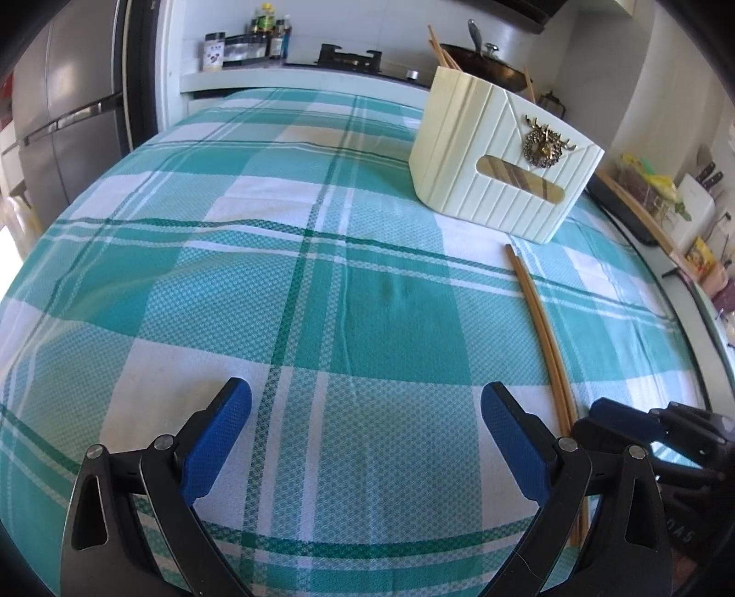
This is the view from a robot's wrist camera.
**I want to know how far the chopsticks at (543, 331) is from the camera. (Unit: inches) Digits only.**
6.5

**Checking: how far is the spot at (236, 77) from my camera right now, in inches? Digits only.**
17.7

**How much distance separates the camera from the spot at (215, 277), in inches? Digits only.**
5.7

**What is the direct line distance between the spot at (236, 77) and the chopsticks at (543, 331), in inches? Digits only.**
29.2

